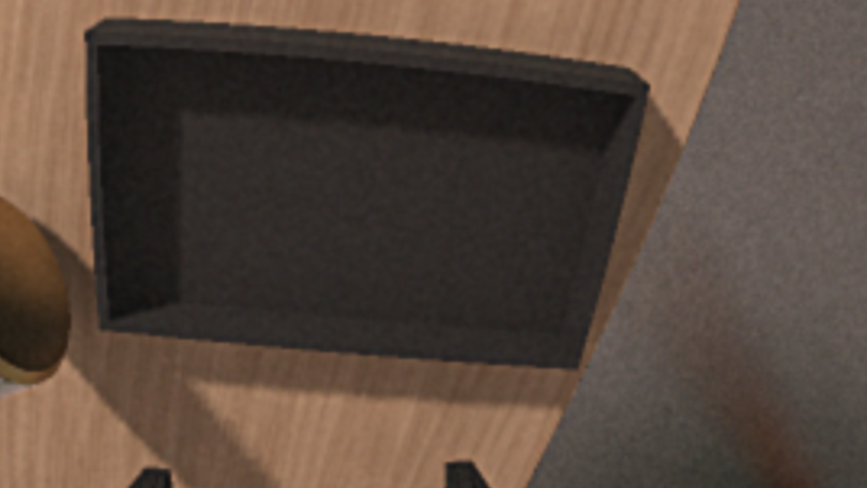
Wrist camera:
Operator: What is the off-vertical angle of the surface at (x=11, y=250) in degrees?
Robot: 0 deg
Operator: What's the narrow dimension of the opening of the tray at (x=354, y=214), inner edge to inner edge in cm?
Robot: 12cm
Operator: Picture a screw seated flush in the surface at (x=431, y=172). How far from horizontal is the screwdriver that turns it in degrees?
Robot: 90 deg
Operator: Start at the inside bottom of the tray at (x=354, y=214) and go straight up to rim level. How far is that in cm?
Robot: 2cm
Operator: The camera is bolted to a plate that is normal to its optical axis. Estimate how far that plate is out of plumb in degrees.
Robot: 63 deg
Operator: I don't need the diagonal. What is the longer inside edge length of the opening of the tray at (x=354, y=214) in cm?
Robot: 20cm
